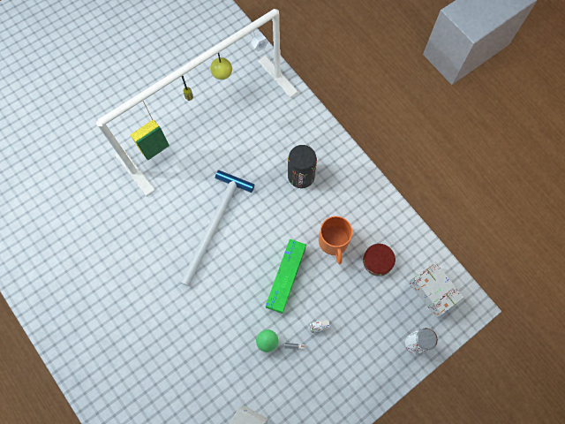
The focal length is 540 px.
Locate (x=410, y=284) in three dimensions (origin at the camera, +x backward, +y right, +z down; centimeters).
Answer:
(-145.0, 34.9, 19.8)

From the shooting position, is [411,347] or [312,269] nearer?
[411,347]

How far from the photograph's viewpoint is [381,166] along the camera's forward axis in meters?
2.58

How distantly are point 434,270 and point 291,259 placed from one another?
37.9 cm

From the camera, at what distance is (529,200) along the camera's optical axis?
2515 mm

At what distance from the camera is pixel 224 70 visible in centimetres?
139.5

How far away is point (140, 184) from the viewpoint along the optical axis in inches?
60.67

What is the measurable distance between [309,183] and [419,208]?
3.759 ft

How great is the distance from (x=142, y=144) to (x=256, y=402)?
0.71 meters

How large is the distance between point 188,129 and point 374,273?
682 mm

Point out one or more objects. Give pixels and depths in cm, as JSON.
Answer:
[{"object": "mug", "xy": [335, 236], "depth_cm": 149.5}, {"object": "ball", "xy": [267, 340], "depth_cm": 135.7}, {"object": "battery", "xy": [320, 326], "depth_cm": 139.6}, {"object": "sponge", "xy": [150, 140], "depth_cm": 141.5}]

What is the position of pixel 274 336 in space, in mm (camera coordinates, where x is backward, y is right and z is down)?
(-1369, -18, 315)

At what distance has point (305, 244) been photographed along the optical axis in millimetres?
1455

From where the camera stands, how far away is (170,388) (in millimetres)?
1379

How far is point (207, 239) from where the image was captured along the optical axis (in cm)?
147.5

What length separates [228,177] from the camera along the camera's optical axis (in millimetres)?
1530
